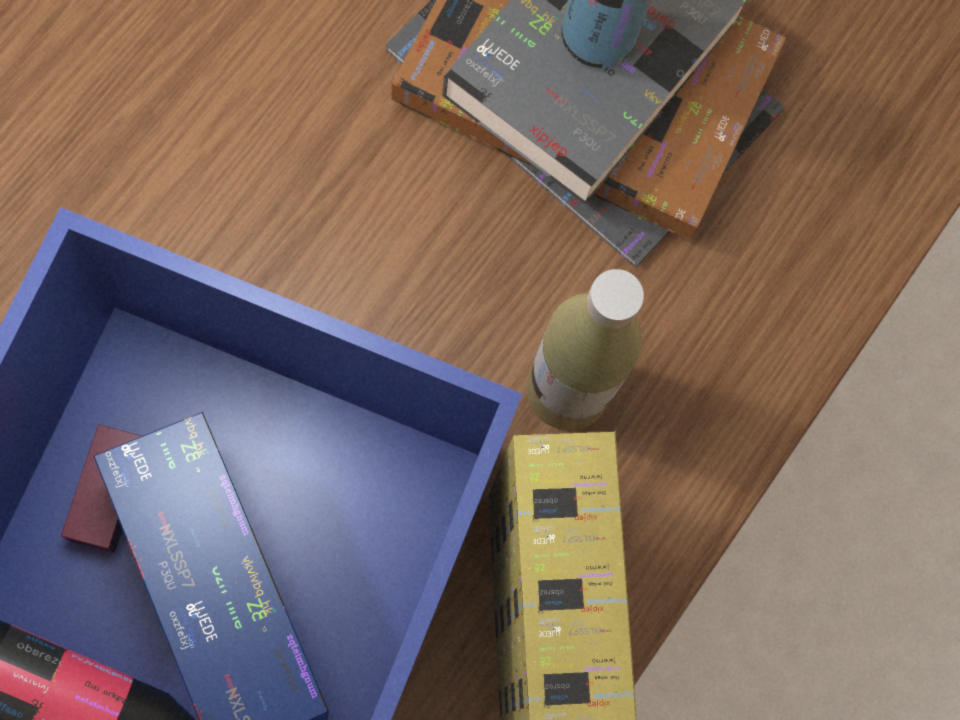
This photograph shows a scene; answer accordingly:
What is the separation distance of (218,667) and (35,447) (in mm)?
216

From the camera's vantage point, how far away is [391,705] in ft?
2.83

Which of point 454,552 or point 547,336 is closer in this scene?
point 454,552

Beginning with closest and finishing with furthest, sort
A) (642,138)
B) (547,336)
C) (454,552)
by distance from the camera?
(454,552), (547,336), (642,138)

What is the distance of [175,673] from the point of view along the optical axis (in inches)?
40.18

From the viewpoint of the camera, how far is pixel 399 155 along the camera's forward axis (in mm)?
1127

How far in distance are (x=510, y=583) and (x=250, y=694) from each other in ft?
0.56

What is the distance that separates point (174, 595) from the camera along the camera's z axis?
93.3cm

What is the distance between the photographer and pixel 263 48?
114.1 centimetres

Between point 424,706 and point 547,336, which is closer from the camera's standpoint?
point 547,336

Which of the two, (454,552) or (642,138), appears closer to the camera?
(454,552)

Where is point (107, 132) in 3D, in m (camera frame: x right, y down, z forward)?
(-0.271, -0.166, 1.116)

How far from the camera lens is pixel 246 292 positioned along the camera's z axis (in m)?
0.92

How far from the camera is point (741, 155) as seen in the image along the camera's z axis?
114.4 centimetres

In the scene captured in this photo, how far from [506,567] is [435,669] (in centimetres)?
13.1

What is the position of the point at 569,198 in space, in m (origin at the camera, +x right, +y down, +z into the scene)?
(0.065, -0.118, 1.117)

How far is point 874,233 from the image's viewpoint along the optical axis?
1.14m

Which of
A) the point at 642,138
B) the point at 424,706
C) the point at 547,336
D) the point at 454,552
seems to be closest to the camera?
the point at 454,552

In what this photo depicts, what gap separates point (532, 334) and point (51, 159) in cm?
37.0

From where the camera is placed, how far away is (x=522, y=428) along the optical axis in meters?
1.08

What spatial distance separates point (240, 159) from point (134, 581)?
313 mm

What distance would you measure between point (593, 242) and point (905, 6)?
316mm

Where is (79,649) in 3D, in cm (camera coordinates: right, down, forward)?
(-26.7, 19.3, 102.0)
